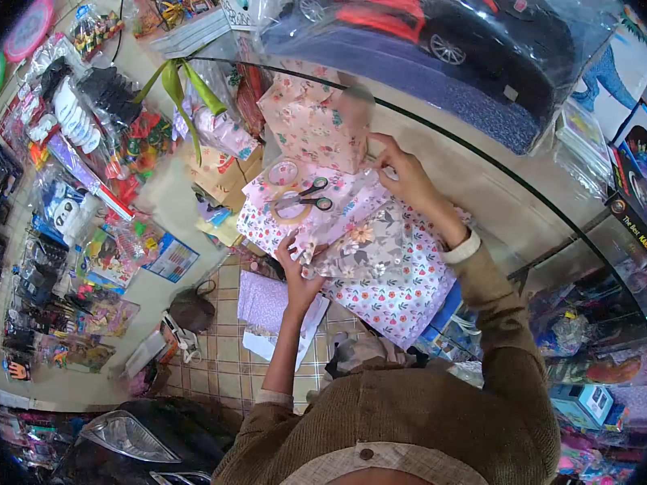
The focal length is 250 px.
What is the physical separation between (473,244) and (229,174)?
0.924 meters

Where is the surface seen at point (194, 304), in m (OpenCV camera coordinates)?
(-0.905, 0.430, 1.532)

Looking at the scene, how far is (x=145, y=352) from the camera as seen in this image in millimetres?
1293

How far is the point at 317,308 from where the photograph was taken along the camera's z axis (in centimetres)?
138.8

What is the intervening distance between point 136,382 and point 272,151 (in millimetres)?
1785

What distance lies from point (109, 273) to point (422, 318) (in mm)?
1277

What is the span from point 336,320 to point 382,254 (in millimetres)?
1119

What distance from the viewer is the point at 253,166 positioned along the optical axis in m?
1.022

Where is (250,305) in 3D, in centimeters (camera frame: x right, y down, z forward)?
(-43.5, 37.5, 139.6)

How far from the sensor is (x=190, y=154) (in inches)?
36.18

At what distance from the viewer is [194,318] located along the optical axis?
1468 mm

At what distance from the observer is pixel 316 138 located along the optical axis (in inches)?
19.77

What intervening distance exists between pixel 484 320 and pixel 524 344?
92 mm

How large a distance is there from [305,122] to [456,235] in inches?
13.93

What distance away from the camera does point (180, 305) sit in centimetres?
145.2

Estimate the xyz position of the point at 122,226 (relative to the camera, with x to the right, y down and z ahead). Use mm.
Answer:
(-885, -65, 823)

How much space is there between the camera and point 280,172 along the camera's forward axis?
0.634 meters

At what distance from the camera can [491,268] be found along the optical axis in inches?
12.20

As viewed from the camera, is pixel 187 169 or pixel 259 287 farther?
pixel 259 287
